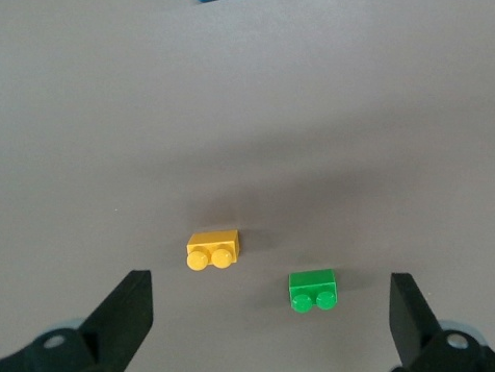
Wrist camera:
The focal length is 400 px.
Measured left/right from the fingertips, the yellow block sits 107 millimeters to the left.
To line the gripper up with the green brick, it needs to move 26 millimeters to the right.
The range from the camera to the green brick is 542 millimeters.
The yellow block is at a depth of 520 millimeters.
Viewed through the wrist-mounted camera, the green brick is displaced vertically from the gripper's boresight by 185 millimeters down.
